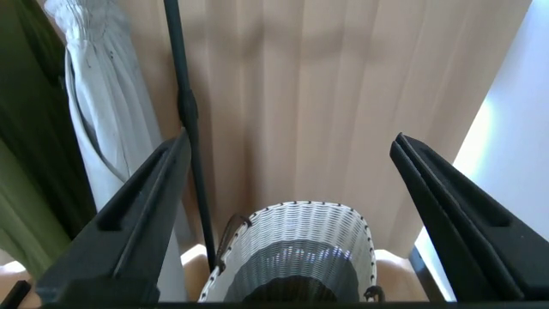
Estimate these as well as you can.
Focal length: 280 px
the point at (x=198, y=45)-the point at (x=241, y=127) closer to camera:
the point at (x=198, y=45)
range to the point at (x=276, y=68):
65.3 cm
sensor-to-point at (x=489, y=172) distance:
76.0 cm
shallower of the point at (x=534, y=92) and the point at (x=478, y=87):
the point at (x=534, y=92)
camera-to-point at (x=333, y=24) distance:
61.2 cm
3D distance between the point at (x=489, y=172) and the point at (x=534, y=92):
23.3 cm
